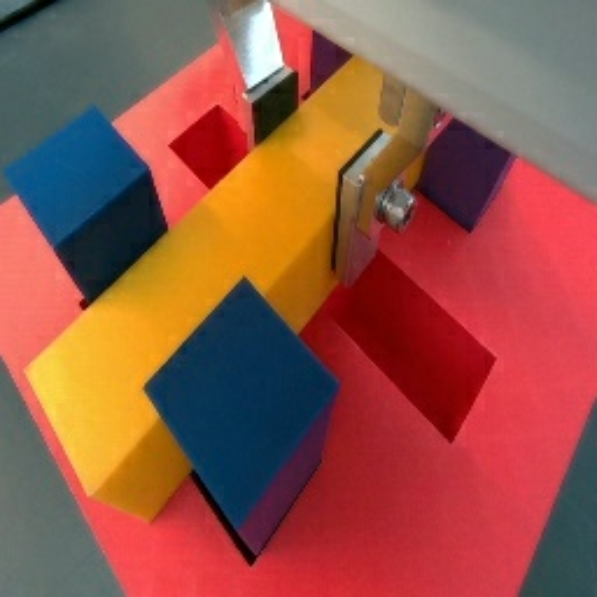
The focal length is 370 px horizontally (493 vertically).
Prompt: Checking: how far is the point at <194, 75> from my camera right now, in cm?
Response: 20.7 cm

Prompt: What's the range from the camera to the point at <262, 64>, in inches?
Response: 5.0 in

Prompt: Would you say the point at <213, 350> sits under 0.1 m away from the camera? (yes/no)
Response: Yes

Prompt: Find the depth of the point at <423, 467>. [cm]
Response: 12.3 cm

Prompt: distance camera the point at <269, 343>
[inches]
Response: 3.3 in

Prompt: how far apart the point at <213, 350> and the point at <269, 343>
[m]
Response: 0.013 m

